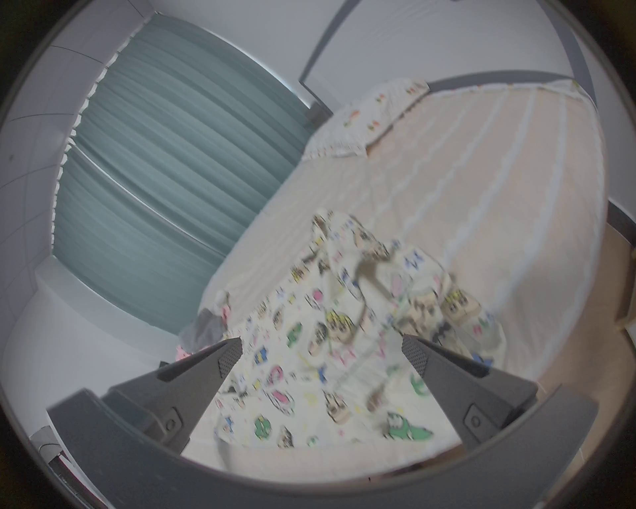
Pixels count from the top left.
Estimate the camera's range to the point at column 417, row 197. 24.7 cm.
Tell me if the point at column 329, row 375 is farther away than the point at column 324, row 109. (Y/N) N.
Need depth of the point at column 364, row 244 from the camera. 26.9 cm.
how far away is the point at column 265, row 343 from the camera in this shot 33.8 cm.
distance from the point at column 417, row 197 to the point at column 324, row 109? 133.5 cm.
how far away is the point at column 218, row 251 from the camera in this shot 162.2 cm.
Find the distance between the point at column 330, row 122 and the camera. 77.4 cm.
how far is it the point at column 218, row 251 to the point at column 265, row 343 159.0 cm.
